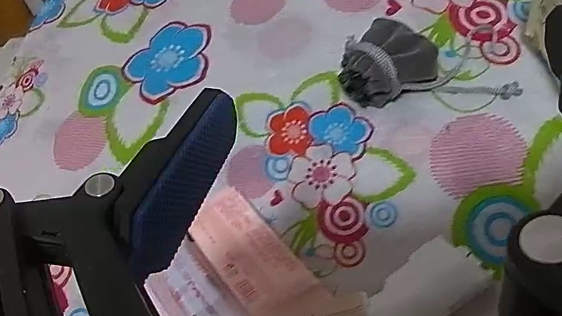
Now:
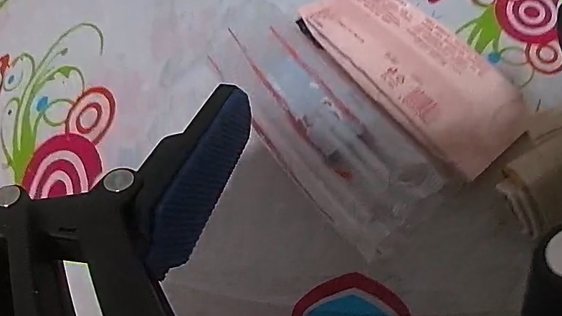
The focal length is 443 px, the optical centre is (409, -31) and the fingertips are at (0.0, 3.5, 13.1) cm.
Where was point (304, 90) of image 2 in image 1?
[176, 275]
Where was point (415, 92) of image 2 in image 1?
[243, 281]
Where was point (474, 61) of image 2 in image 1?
[288, 259]
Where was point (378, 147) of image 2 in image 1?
[218, 315]
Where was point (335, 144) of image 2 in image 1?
[193, 311]
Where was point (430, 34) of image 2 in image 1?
[262, 236]
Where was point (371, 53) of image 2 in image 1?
[218, 252]
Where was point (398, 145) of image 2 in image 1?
[231, 314]
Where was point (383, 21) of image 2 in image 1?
[231, 226]
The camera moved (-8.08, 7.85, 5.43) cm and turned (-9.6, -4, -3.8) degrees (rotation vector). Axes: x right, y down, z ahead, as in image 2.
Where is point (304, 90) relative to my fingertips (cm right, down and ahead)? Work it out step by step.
Match in image 1: (176, 275)
Lens distortion: too large to triangulate
Depth ≈ 13.8 cm
Right of the camera ≈ -3.4 cm
Down from the camera ≈ 4.0 cm
Offset = (right, down, depth) - fingertips = (-3.4, 4.0, 13.8) - (0.0, 3.5, 13.1) = (-3.4, 0.5, 0.7) cm
Would closing now pinch that exact spot? maybe
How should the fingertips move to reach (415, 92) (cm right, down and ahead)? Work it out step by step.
Match in image 1: (243, 281)
Lens distortion: too large to triangulate
Depth ≈ 14.2 cm
Right of the camera ≈ 0.2 cm
Down from the camera ≈ 4.1 cm
Offset = (right, down, depth) - fingertips = (0.2, 4.1, 14.2) - (0.0, 3.5, 13.1) = (0.2, 0.6, 1.1) cm
Would closing now pinch that exact spot? maybe
